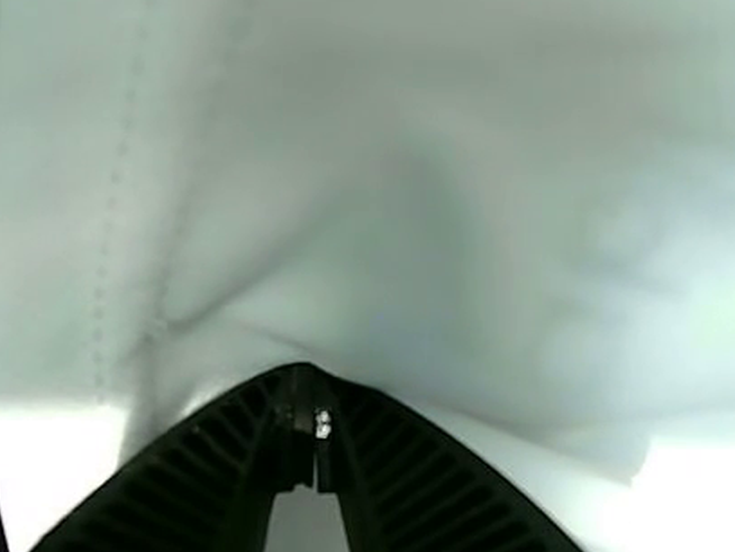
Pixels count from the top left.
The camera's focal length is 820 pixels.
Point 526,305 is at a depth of 0.149 m.
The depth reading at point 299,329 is 0.152 m.
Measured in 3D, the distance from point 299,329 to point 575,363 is 0.053 m.
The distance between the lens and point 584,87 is 0.128 m.
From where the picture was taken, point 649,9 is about 0.121 m away.
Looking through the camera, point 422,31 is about 0.123 m away.
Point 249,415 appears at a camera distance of 0.140 m.
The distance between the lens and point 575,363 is 0.157 m.
